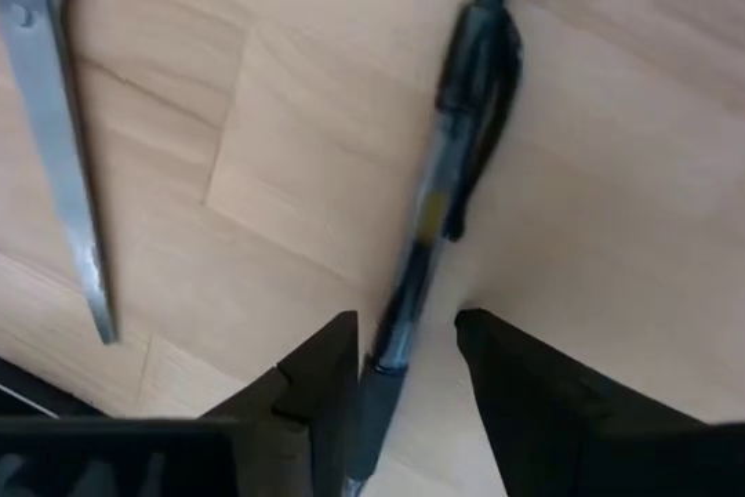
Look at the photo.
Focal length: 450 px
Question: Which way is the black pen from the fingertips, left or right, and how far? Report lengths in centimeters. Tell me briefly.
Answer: 1.0 centimeters to the right to line up with the black pen.

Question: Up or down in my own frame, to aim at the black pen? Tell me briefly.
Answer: Up, in its own frame.

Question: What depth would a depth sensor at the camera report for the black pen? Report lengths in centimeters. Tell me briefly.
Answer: Its depth is about 8.3 centimeters.

